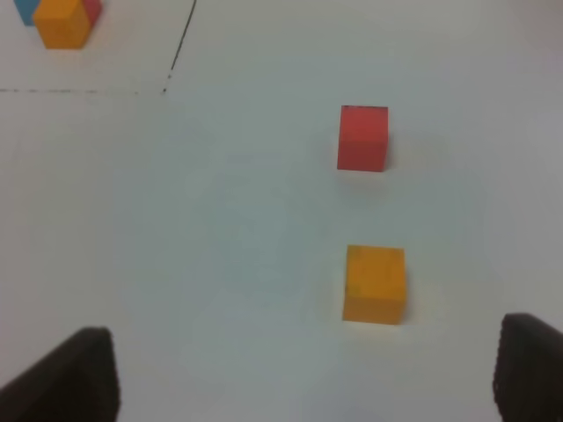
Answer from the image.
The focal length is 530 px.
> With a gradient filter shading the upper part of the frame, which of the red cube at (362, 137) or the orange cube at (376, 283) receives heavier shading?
the red cube
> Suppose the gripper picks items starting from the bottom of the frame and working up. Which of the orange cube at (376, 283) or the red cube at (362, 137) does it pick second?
the red cube
